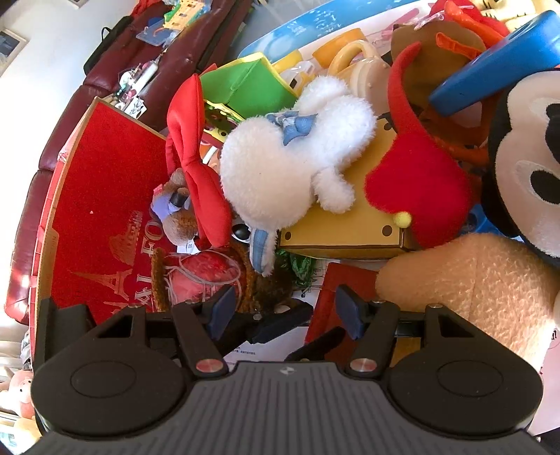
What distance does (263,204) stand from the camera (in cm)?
15.8

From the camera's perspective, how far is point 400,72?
150 mm

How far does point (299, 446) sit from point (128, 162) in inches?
15.97

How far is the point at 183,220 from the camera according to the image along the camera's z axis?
0.330 meters

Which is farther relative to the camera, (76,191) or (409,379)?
(76,191)

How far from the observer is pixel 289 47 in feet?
1.348

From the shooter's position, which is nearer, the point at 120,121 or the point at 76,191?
the point at 76,191

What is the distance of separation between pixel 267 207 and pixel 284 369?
113 mm

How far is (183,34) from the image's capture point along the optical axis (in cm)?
135.8

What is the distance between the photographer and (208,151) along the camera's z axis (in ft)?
1.054

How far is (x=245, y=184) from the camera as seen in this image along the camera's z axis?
0.157 meters

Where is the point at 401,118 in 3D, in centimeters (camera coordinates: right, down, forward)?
(7.1, -6.8, 14.3)

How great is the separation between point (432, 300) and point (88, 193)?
385 millimetres

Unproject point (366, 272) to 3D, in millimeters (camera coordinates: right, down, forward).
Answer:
(64, 37, 207)

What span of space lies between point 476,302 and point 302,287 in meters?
0.171

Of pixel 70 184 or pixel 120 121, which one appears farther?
pixel 120 121

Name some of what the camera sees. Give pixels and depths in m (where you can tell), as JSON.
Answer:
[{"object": "red cardboard container", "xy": [104, 209], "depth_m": 0.300}, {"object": "Mickey plush", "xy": [525, 157]}, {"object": "yellow box", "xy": [350, 224], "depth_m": 0.161}, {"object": "red felt hat", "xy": [420, 189], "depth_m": 0.122}, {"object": "maroon sofa", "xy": [157, 70], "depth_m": 1.264}]

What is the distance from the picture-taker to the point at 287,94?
0.218 meters
